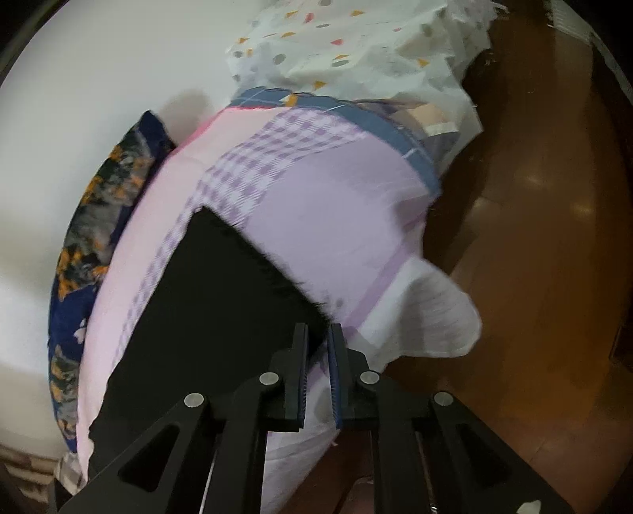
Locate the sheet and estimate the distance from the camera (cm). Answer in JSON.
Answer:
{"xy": [336, 218], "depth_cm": 15.1}

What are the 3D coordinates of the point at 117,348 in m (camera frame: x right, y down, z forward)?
(-0.294, 0.120, 0.262)

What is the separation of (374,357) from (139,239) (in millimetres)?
403

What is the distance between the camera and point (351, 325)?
0.123 metres

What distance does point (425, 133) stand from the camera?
0.759 feet

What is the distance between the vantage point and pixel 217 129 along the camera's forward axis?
37.2 cm

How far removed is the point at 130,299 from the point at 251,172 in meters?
0.253

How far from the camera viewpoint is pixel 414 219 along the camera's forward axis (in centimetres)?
19.2

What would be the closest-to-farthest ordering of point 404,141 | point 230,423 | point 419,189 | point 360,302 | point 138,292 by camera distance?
point 230,423, point 360,302, point 419,189, point 404,141, point 138,292

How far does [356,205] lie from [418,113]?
200 millimetres

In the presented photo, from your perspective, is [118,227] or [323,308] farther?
[118,227]

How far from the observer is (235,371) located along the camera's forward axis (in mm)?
139

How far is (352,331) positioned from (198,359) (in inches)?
4.71

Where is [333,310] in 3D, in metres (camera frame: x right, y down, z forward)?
(0.010, 0.023, 0.129)

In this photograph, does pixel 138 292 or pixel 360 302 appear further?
pixel 138 292

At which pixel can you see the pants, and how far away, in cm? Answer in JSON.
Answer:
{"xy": [206, 297], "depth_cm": 17.6}

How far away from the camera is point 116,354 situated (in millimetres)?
261

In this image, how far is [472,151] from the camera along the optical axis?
1.998ft

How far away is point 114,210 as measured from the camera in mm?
363
